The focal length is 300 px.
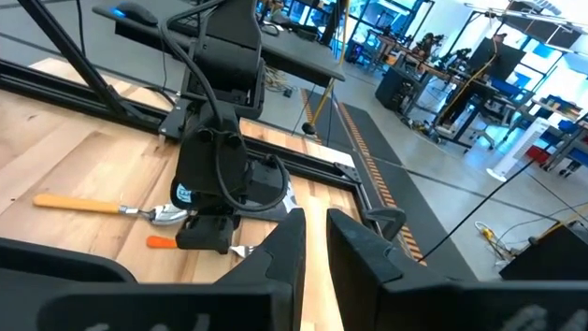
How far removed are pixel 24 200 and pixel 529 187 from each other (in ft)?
17.721

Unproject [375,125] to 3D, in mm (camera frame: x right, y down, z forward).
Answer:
(1061, -518, 3970)

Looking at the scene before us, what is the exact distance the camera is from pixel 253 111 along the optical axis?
31.6 centimetres

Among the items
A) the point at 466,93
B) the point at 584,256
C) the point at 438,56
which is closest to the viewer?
the point at 584,256

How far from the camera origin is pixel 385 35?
16.142 feet

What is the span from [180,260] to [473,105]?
4671mm

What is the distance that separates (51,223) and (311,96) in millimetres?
3624

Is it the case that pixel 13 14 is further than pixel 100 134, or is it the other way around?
pixel 13 14

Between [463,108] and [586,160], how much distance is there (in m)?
2.454

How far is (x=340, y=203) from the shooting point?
64.4cm

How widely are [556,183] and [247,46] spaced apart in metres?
6.023

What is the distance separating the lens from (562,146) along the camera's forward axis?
4.868m

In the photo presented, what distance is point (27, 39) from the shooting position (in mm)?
2198

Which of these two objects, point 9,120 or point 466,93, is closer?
point 9,120

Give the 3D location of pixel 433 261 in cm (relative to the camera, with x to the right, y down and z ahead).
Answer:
(94.5, 65.1, 205.2)

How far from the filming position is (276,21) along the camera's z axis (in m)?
1.307

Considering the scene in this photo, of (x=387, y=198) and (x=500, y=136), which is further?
(x=500, y=136)

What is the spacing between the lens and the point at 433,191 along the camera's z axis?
2.979 meters

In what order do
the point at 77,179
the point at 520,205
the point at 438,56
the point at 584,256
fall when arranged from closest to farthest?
the point at 77,179 < the point at 584,256 < the point at 520,205 < the point at 438,56

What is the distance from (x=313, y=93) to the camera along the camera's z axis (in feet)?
12.822

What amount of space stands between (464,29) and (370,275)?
5599 millimetres

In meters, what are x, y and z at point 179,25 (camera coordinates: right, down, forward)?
(-0.362, -0.443, 0.953)

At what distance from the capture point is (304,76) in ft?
3.323
